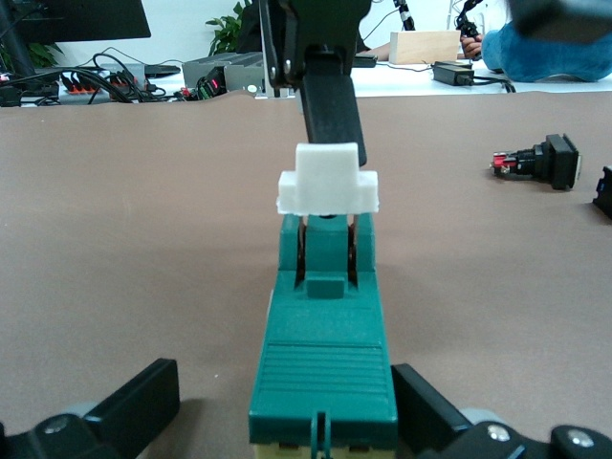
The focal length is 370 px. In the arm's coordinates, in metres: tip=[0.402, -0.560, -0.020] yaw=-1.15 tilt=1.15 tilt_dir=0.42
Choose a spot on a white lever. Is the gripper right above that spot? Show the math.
White lever: at (328, 180)
Spot straight below the gripper: (285, 373)
Gap right in the image ≈ 0.021 m
Gap up in the image ≈ 0.019 m
Image right, in the arm's axes = (cos(yaw), sin(yaw)) = (cos(-1.15), sin(-1.15)) = (0.408, -0.913)
Image up, in the arm's axes = (-sin(yaw), cos(yaw)) = (0.913, 0.408)
Move = gap right × image right + gap up × image up = 0.021 × (0.408, -0.913) + 0.019 × (0.913, 0.408) = (0.026, -0.011) m
New position = tip + move = (0.402, -0.560) + (0.026, -0.011) = (0.428, -0.571) m
Length of the move = √(0.026² + (-0.011)²) = 0.028 m
Lined up (within 0.02 m)? 0.028 ≥ 0.02, so no
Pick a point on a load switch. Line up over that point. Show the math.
Load switch: at (322, 363)
Spot straight below the gripper: (285, 373)
Gap right in the image ≈ 0.016 m
Gap up in the image ≈ -0.029 m (measured in the arm's xy plane; from this camera angle, the point appears above the landing spot)
Image right, in the arm's axes = (cos(yaw), sin(yaw)) = (cos(-1.15), sin(-1.15)) = (0.408, -0.913)
Image up, in the arm's axes = (-sin(yaw), cos(yaw)) = (0.913, 0.408)
Move = gap right × image right + gap up × image up = 0.016 × (0.408, -0.913) + (-0.029) × (0.913, 0.408) = (-0.020, -0.026) m
New position = tip + move = (0.402, -0.560) + (-0.020, -0.026) = (0.382, -0.586) m
Length of the move = √((-0.020)² + (-0.026)²) = 0.033 m
Lined up before moving (within 0.02 m)? 0.033 ≥ 0.02, so no
